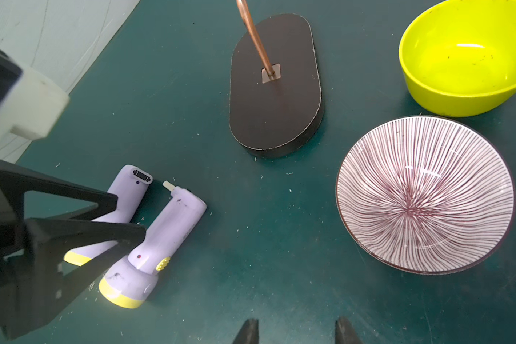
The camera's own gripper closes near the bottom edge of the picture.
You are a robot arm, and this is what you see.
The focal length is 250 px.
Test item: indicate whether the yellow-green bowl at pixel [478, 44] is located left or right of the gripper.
The yellow-green bowl at pixel [478, 44]? right.
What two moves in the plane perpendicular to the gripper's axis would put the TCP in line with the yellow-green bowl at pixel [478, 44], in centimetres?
It's 19.5 cm to the right and 10.3 cm up in the gripper's frame.
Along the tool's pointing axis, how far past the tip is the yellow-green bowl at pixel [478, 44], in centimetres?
That'd be 23.7 cm.
